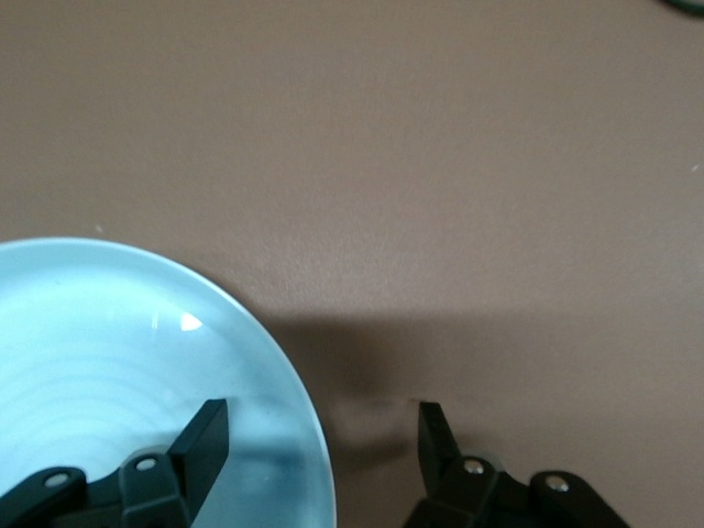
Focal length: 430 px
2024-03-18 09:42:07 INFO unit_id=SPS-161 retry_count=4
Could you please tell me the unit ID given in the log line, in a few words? The unit ID is SPS-161.
From where this photo was taken, how far away is the plate @ (111, 352)? Answer in a sentence. Seen from the camera, the plate @ (111, 352) lies at a depth of 153 mm.
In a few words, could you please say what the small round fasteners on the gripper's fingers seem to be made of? Shiny metal
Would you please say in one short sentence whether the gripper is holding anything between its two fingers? The gripper isn't holding anything between its fingers.
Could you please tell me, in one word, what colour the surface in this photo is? Brown
